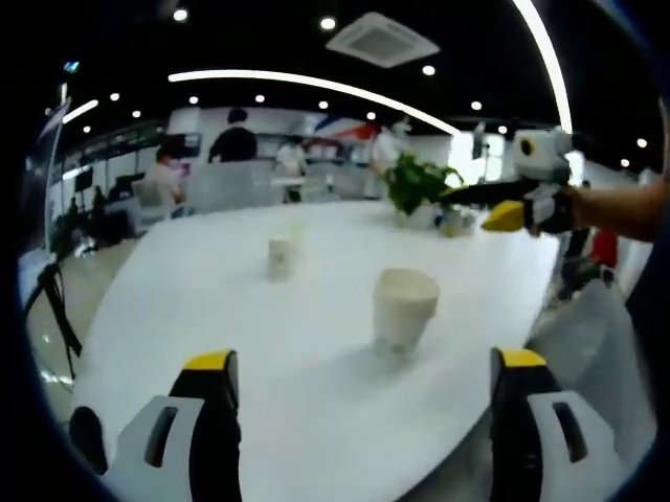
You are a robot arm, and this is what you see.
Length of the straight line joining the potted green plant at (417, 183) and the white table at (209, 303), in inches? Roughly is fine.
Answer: ~29 in
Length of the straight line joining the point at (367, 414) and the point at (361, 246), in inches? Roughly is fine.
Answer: ~19 in
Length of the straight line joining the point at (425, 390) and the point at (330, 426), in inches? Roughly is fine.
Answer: ~4 in
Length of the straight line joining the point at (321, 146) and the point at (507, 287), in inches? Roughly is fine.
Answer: ~216 in
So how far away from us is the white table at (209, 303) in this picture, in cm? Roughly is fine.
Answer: ~31 cm
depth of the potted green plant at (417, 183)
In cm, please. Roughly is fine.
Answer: ~76 cm
